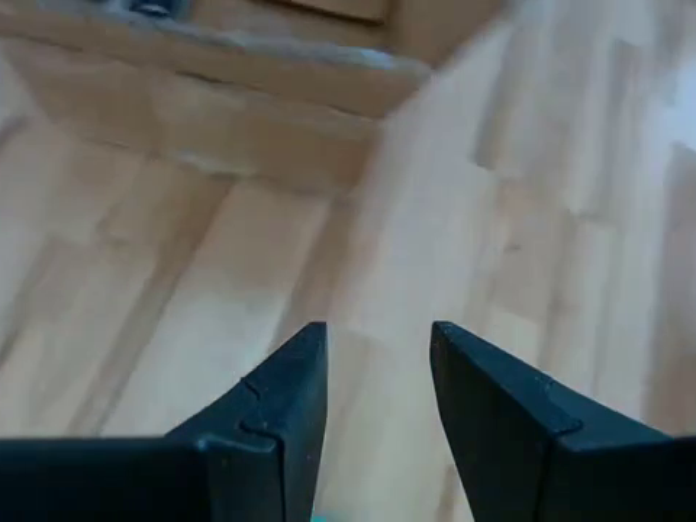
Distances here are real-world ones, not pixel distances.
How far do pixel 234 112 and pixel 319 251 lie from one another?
11.3 cm

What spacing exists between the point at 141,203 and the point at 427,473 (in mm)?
258

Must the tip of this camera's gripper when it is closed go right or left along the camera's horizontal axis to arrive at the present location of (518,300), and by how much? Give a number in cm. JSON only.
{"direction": "right", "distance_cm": 12.0}

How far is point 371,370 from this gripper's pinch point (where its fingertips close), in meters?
0.209

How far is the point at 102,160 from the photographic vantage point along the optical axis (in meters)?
0.318

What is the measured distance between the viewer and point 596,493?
0.164 ft

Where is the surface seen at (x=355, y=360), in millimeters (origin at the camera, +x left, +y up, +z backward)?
(-5, -66, -312)

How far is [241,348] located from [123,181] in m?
0.140

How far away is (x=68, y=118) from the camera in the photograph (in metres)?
0.296

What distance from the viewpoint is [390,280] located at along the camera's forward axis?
337 mm

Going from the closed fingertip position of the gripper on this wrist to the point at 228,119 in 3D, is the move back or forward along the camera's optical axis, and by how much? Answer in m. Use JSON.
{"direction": "forward", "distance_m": 0.160}

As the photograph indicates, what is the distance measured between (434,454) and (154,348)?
189 mm

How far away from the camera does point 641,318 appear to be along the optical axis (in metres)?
0.379

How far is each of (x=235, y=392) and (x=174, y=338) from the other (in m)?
0.240

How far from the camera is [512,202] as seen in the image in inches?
15.28

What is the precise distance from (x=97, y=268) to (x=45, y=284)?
31mm

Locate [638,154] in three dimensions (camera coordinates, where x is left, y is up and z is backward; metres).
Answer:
(-0.274, 0.100, -0.444)

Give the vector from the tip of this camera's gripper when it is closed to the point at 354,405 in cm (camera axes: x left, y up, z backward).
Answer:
(0.5, -7.3, -19.2)

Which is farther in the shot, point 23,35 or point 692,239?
point 692,239

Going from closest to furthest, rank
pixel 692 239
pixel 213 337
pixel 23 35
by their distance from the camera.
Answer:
pixel 23 35 < pixel 213 337 < pixel 692 239

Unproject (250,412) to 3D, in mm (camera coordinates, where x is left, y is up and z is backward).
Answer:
(13, -21, -63)

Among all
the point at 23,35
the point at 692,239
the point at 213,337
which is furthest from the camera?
the point at 692,239

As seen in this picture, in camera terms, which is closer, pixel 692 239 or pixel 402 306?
pixel 402 306

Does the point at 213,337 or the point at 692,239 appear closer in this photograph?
the point at 213,337

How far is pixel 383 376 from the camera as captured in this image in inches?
12.29

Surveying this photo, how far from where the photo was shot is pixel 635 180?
0.431 m

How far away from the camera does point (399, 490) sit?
0.289m
